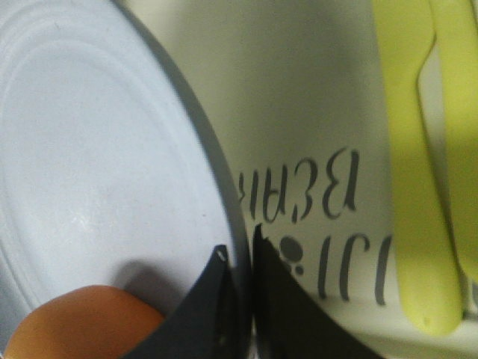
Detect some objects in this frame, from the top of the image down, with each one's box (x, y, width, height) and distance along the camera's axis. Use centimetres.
- yellow plastic utensil: [372, 0, 90, 335]; 14.5 cm
- yellow plastic utensil: [429, 0, 49, 283]; 13.6 cm
- orange fruit: [4, 286, 160, 73]; 13.5 cm

